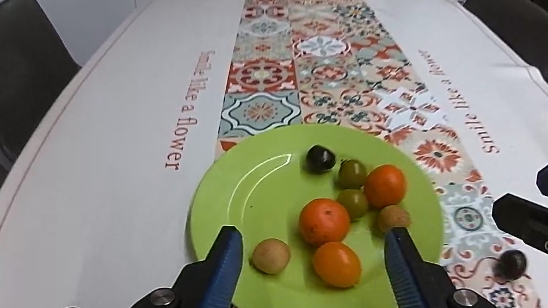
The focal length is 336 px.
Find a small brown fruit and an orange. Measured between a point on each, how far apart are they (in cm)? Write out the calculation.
Small brown fruit: at (270, 256), depth: about 23.8 cm
Orange: at (336, 264), depth: about 23.2 cm
Offset across the image: about 4.9 cm
Depth offset = 23.8 - 23.2 = 0.6 cm
Distance = sqrt(offset across the image^2 + depth offset^2) = sqrt(4.9^2 + 0.6^2) = 4.9 cm
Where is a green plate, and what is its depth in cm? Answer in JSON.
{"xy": [242, 193], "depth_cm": 30.3}
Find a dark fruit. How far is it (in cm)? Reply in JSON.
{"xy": [513, 262], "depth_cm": 24.4}
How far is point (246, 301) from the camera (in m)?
0.22
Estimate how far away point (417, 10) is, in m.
0.76
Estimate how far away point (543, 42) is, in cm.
56.5
